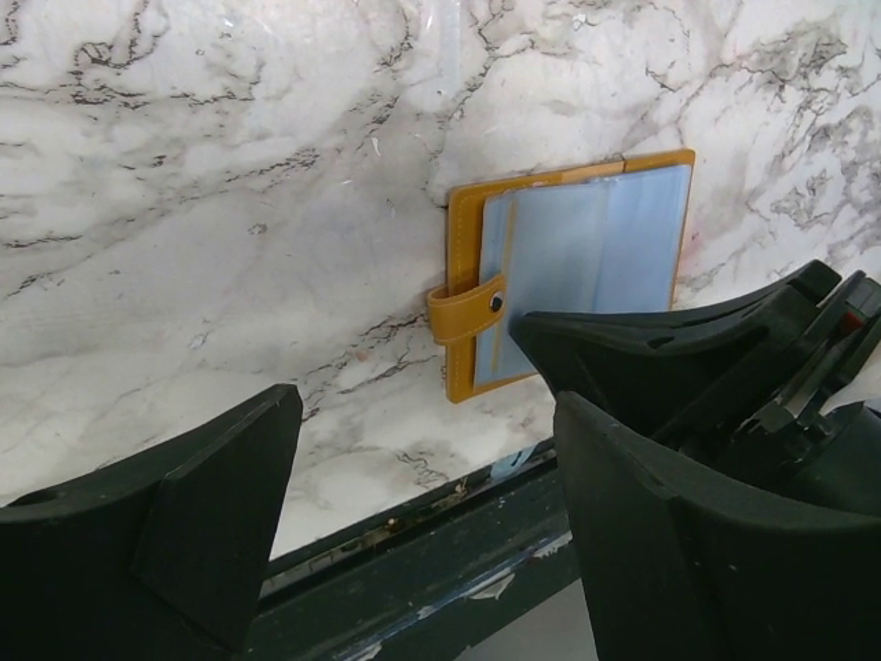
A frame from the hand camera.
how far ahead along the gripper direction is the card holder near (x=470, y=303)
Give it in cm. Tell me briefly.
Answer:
Something like 7.3 cm.
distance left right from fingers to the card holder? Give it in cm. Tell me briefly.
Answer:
Maybe 1.7 cm to the right.
